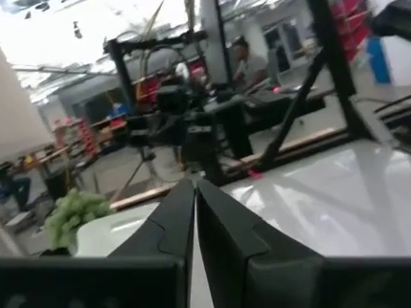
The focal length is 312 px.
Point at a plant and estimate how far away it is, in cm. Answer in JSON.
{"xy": [76, 218], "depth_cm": 61.2}
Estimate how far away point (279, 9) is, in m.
4.00
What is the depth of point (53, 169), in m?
4.12
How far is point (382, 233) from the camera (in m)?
0.35
